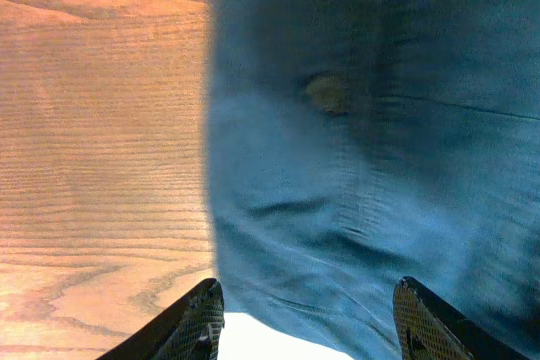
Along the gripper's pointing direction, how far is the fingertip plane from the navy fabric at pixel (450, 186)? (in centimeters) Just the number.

14.1

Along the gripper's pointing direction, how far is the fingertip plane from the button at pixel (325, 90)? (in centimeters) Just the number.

16.0

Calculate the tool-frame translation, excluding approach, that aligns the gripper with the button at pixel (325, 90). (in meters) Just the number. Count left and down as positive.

[-0.011, -0.029]

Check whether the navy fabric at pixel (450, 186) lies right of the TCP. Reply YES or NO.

YES

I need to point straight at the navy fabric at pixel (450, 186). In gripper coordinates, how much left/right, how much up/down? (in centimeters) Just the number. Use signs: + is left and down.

[-10.4, 3.6]

